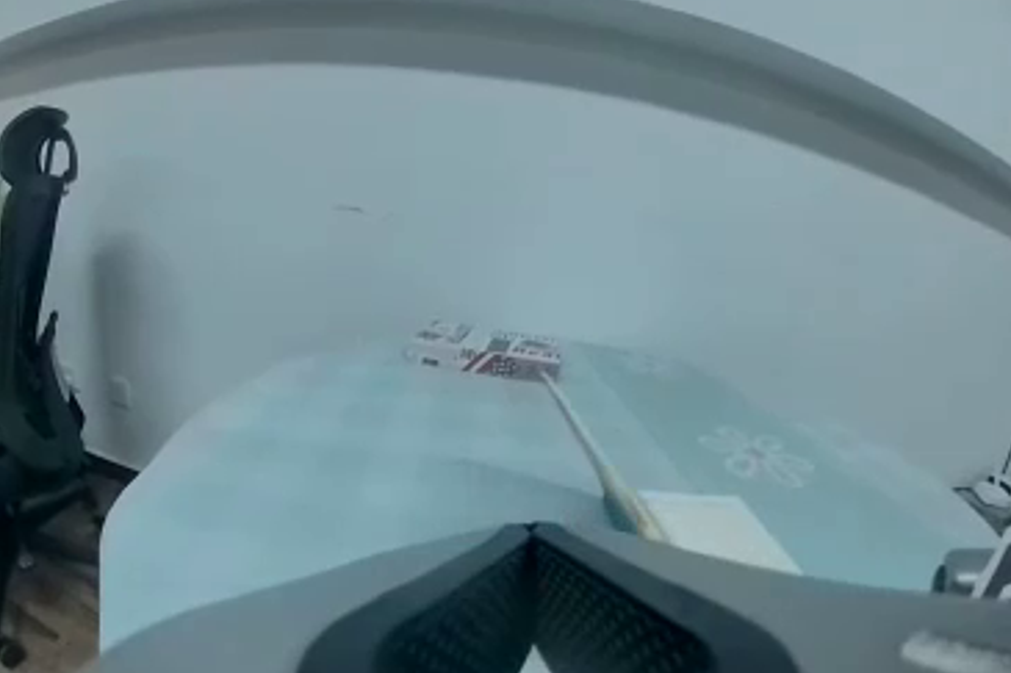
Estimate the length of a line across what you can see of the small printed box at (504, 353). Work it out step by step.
Actual span ≈ 25.6 cm
Opposite edges: (413, 338), (560, 363)
Span in pixels = sqrt((560 - 413)^2 + (363 - 338)^2) = 149 px
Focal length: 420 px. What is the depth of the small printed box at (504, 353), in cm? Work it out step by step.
Depth = focal length * actual span / span in pixels = 420 * 25.6 / 149 = 72.2 cm
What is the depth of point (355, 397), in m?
0.53
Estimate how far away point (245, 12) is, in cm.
81.9
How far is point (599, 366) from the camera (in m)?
0.82
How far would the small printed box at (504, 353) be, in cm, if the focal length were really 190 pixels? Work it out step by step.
Depth = focal length * actual span / span in pixels = 190 * 25.6 / 149 = 32.6 cm
